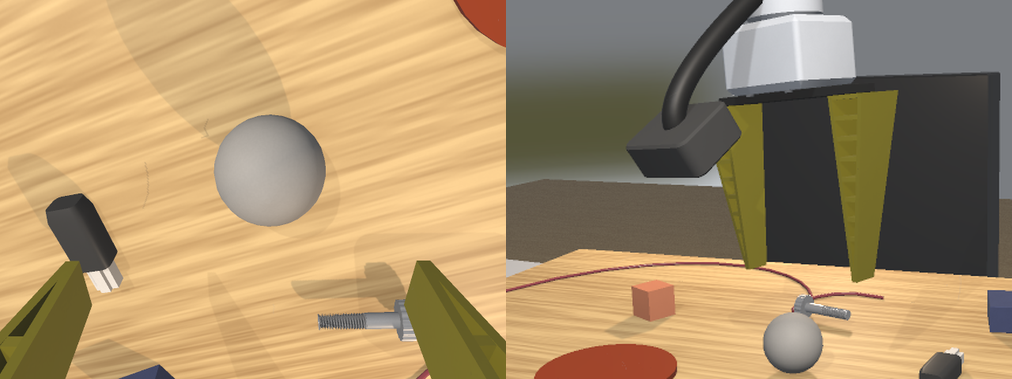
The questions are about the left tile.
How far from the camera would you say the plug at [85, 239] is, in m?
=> 0.178 meters.
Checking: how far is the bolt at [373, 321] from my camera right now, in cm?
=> 19.6 centimeters.
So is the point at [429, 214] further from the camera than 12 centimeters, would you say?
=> Yes.
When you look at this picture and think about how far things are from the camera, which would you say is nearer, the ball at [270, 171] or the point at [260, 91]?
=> The ball at [270, 171].
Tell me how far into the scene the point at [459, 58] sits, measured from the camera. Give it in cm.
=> 14.3 centimeters.
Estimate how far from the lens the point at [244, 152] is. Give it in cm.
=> 13.1 centimeters.
